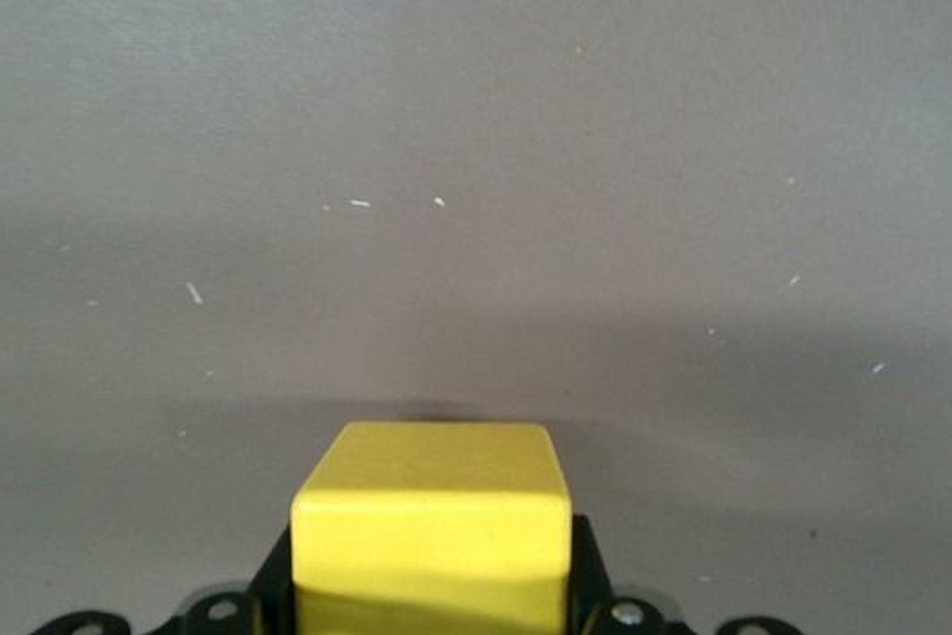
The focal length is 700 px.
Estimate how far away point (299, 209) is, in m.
0.190
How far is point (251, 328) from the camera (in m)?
0.196
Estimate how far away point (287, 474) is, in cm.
20.3
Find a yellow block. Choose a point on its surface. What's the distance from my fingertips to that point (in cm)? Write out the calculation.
Where the fingertips would meet: pixel (446, 553), depth ≈ 16.4 cm
Yellow block: pixel (434, 526), depth ≈ 12.2 cm
Ahead = object depth - fingertip depth = 12.2 - 16.4 = -4.2 cm
Right of the fingertips ≈ 0.1 cm
Down from the fingertips ≈ -2.0 cm
Distance = sqrt(ahead^2 + right^2 + down^2) = sqrt((-4.2)^2 + 0.1^2 + (-2.0)^2) = 4.7 cm
